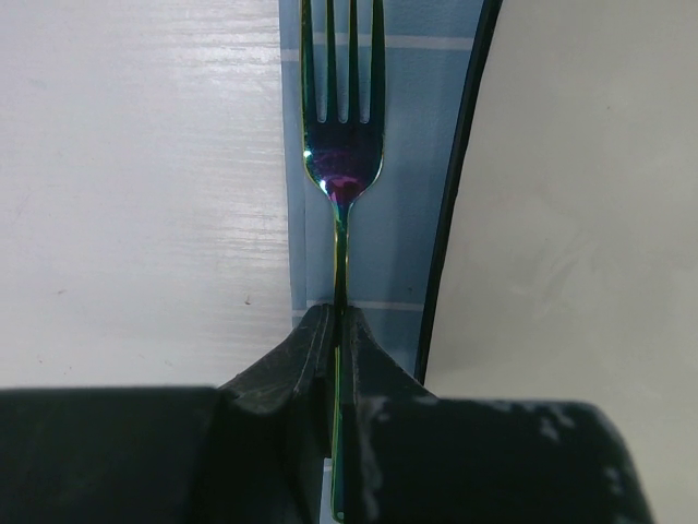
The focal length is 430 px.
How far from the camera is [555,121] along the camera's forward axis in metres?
0.115

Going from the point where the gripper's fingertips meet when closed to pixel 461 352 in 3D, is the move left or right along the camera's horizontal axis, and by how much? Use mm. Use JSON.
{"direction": "right", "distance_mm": 43}

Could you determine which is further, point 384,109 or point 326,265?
point 326,265

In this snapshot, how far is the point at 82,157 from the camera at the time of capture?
0.133 meters

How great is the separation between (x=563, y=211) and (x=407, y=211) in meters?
0.046

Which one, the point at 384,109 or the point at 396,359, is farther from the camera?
the point at 396,359

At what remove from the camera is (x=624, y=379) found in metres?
0.150

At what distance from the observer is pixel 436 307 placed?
0.145m

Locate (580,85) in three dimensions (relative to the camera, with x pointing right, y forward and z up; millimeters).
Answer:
(59, 110, 47)

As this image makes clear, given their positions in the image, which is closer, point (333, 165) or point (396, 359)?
point (333, 165)

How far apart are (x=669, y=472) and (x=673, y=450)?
1.2 centimetres

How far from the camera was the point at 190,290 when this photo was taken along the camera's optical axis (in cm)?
15.1

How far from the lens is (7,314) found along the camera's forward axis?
16.0 cm

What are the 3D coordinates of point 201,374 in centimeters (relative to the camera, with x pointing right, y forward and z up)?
(-6.0, 16.7, -4.3)

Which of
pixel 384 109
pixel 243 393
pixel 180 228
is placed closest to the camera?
pixel 243 393

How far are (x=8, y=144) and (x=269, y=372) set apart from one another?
0.118 m

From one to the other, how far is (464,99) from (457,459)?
108 mm

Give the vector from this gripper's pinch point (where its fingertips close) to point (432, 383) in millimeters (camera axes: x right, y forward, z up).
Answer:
(34, 9, -27)

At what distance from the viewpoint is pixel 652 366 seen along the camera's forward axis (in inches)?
5.77

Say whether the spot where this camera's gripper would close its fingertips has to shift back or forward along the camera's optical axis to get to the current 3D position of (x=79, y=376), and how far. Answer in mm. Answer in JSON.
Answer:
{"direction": "forward", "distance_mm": 21}

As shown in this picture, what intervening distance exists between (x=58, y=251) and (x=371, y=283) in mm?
110

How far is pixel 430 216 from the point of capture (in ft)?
0.440

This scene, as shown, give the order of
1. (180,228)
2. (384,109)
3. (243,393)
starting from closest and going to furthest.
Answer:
1. (243,393)
2. (384,109)
3. (180,228)

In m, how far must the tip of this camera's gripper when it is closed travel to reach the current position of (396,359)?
0.029

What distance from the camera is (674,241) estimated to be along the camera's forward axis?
4.98 inches

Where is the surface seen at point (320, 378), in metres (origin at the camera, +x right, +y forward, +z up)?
(-0.007, 0.086, -0.023)
